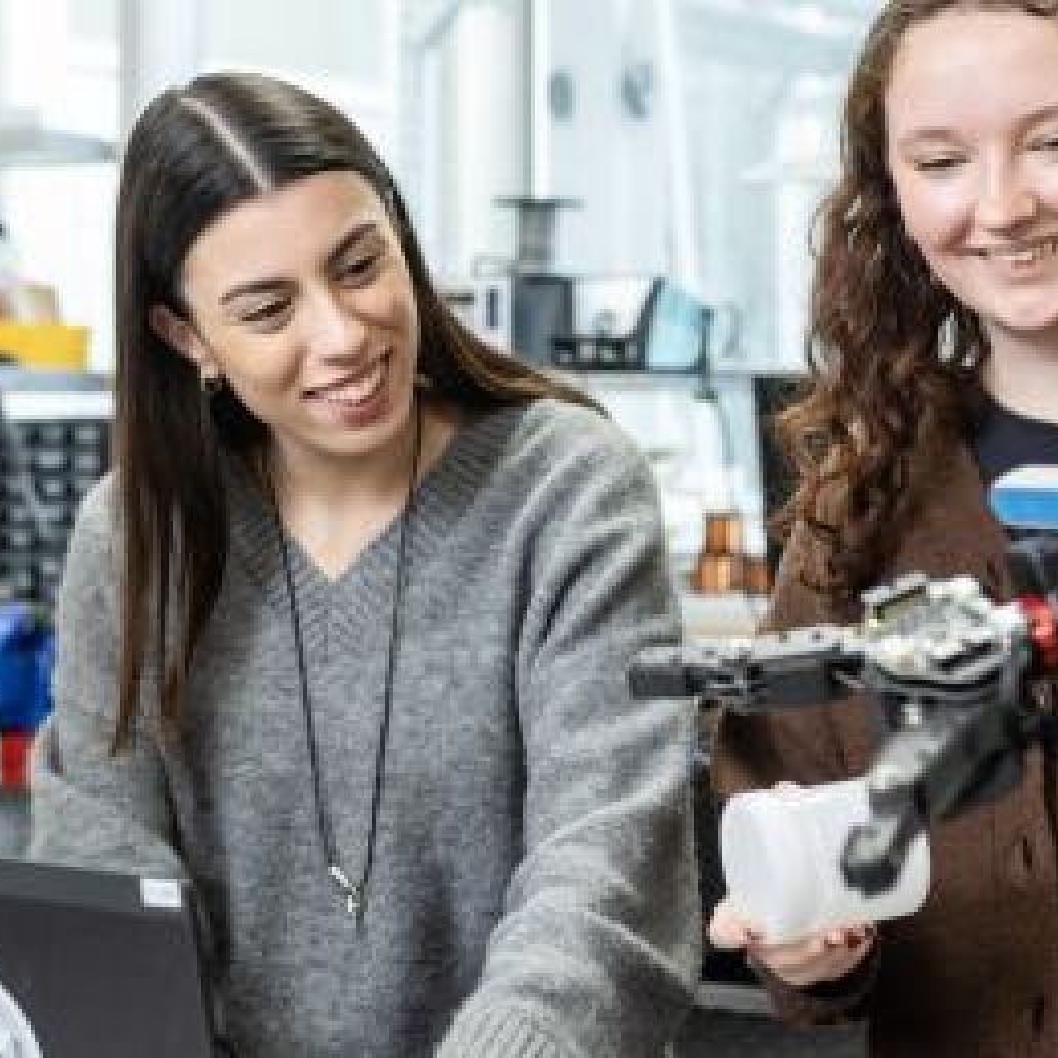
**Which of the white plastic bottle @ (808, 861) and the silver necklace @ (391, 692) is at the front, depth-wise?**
white plastic bottle

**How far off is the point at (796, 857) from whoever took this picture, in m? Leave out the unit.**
1.976

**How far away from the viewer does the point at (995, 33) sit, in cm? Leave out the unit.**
239.6

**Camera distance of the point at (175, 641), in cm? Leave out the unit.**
266.4

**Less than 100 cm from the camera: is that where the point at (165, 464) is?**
no

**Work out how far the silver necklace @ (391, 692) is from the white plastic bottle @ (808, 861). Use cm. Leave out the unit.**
67.5

